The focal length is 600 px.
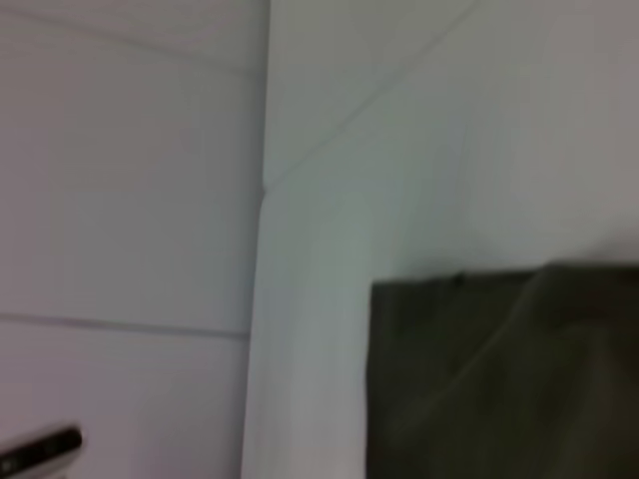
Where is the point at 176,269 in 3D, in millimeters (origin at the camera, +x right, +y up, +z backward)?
(-194, -37, -788)

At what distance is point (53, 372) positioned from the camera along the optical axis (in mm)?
703

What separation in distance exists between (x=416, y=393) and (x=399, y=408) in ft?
0.068

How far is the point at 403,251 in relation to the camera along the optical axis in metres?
0.460

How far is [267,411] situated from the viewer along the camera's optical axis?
0.695m

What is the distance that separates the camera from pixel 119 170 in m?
0.787

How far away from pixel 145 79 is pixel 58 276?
0.959ft

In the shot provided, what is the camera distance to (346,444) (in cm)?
50.4

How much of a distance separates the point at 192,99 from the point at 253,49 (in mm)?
132

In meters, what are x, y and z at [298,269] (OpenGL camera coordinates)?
(-0.030, -0.031, -0.660)

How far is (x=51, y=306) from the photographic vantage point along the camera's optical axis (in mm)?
717

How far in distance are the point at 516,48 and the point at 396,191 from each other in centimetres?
14.7

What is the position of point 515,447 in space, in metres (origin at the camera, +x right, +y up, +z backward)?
(0.098, -0.106, -0.315)

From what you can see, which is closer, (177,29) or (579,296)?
(579,296)

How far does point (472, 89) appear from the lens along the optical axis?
41.0 centimetres

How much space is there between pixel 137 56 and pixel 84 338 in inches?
15.17

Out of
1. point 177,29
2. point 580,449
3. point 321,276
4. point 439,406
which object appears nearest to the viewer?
point 580,449

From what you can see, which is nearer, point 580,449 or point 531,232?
point 580,449

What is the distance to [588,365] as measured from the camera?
0.275m

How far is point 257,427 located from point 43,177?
1.310 feet

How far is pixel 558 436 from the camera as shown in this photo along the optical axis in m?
0.291

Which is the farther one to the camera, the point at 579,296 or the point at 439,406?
the point at 439,406

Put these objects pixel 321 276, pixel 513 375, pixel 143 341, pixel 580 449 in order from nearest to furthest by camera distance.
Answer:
1. pixel 580 449
2. pixel 513 375
3. pixel 321 276
4. pixel 143 341
